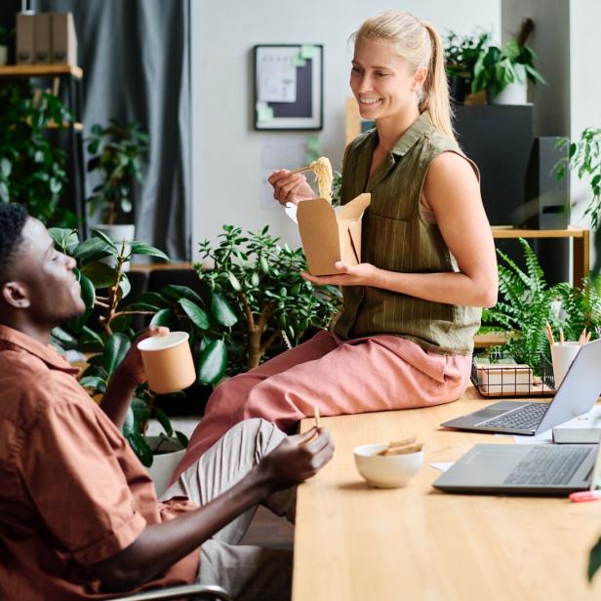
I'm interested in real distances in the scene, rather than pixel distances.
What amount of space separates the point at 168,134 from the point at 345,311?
180 inches

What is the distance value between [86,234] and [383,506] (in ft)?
16.7

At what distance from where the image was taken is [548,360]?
2.45 m

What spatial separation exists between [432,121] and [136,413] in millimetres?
1223

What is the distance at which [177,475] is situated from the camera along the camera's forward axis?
1.92 m

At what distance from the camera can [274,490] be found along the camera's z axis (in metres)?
1.52

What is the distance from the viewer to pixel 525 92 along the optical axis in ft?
13.1

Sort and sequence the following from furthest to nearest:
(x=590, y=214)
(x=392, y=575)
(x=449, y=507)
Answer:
(x=590, y=214), (x=449, y=507), (x=392, y=575)

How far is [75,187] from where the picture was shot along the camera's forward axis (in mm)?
6301

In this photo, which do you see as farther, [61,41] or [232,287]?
[61,41]

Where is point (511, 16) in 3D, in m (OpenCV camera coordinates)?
(1.09, -1.47, 5.09)

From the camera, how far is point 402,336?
7.43ft

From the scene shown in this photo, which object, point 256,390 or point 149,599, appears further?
point 256,390

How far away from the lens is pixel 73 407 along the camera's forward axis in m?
1.31

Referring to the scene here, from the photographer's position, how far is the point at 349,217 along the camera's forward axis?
225cm

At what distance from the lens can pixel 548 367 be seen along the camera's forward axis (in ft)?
7.86

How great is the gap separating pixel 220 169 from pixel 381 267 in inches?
182

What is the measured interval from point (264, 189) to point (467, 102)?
2.87 m

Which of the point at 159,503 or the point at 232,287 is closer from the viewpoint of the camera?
the point at 159,503

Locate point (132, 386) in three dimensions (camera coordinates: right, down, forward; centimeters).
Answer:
(-31, 16, 183)

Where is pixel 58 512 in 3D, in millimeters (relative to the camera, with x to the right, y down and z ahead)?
(-313, 274, 1276)

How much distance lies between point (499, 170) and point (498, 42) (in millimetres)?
3095

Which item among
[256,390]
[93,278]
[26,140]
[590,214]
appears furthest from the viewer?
[26,140]
